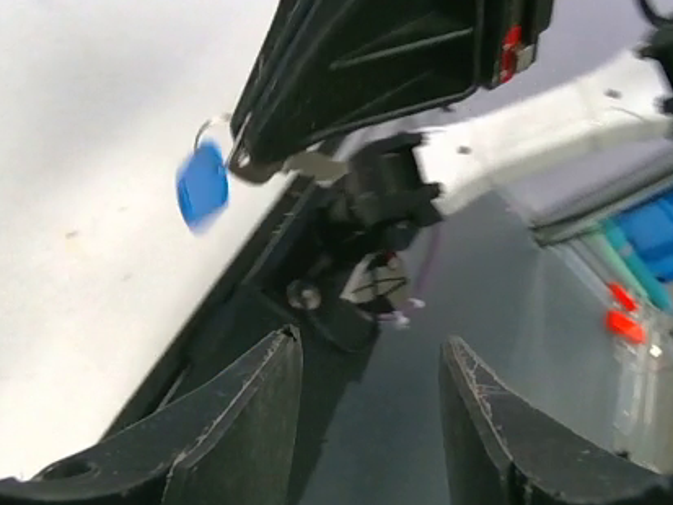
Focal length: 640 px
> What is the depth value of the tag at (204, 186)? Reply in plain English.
The tag at (204, 186) appears at a camera distance of 8.3 inches.
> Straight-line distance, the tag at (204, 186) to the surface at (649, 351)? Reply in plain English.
The segment joining the tag at (204, 186) and the surface at (649, 351) has a length of 34.8 inches.
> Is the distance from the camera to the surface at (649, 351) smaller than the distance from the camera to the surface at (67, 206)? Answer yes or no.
no
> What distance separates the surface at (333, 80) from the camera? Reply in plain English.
The surface at (333, 80) sits 7.8 inches from the camera.
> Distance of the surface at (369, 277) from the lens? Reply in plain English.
The camera sees the surface at (369, 277) at a depth of 25.4 inches.
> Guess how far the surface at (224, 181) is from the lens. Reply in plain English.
The picture puts the surface at (224, 181) at a depth of 8.2 inches.
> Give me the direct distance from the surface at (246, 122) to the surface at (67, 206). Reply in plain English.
Measured in 3D, the distance from the surface at (246, 122) to the surface at (67, 206) is 13.8 inches.
